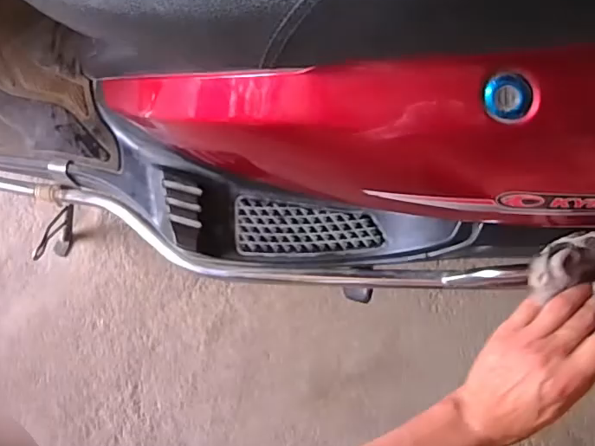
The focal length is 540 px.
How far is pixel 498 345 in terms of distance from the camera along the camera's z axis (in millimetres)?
387

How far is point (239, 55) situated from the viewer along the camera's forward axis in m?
0.284

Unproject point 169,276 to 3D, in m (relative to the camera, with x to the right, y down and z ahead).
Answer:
(-0.205, 0.087, 0.840)

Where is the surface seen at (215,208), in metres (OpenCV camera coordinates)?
(-0.080, -0.014, 0.521)

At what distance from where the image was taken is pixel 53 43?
63.6 centimetres

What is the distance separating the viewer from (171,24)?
277 millimetres

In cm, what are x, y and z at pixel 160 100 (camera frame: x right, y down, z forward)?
(-13.0, -11.7, 48.8)

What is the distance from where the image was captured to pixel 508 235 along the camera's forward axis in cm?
44.0

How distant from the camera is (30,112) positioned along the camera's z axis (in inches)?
24.24

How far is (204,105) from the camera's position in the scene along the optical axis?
48.1cm

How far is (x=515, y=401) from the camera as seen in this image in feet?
1.163

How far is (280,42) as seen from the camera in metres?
0.259
